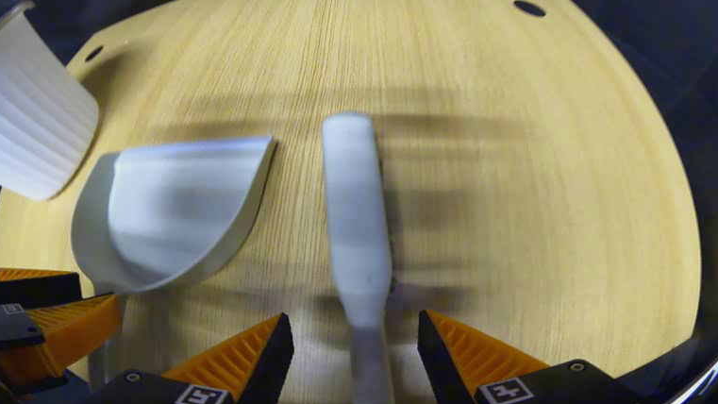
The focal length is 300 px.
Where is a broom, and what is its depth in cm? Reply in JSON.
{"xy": [357, 219], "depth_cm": 18.0}
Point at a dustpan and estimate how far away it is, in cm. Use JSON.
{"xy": [174, 210], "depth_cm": 23.1}
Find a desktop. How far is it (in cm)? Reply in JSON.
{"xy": [541, 172], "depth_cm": 21.2}
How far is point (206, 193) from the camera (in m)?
0.233
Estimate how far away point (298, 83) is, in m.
0.273
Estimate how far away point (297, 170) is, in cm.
23.5
